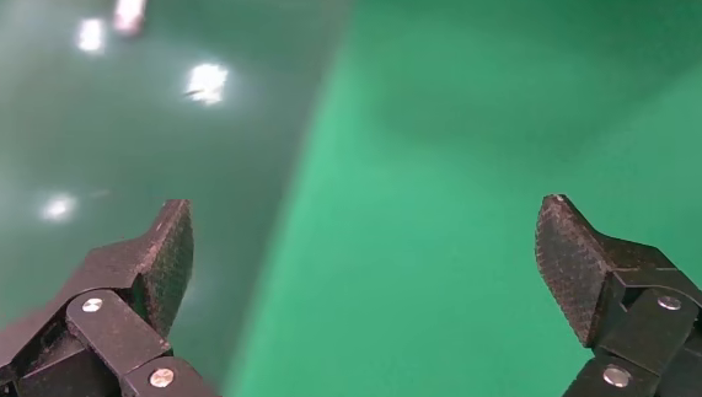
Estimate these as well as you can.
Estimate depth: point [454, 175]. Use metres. ~0.296 metres
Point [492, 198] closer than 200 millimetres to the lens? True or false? false
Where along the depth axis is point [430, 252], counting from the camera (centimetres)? ~30.5 centimetres
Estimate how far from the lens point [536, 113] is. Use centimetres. ~27.1 centimetres
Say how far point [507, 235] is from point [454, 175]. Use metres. ~0.043 metres
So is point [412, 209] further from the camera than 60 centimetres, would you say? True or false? false
